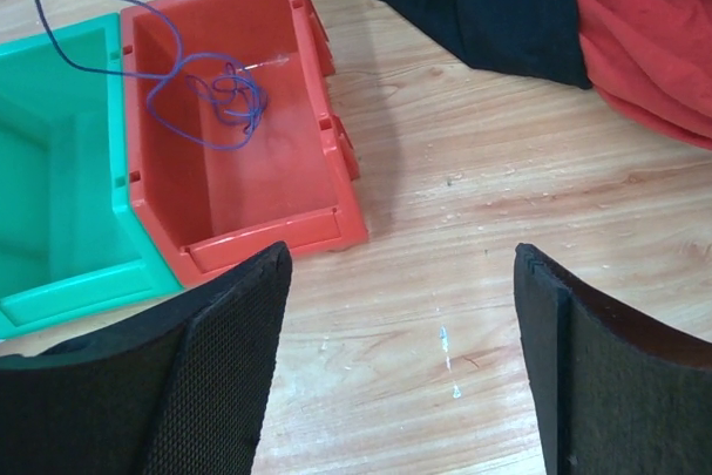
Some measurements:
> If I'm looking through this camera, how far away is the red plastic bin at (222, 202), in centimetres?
35.8 cm
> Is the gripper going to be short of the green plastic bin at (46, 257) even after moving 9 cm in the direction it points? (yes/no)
yes
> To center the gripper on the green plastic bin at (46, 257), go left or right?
left
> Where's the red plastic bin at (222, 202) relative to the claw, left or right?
left
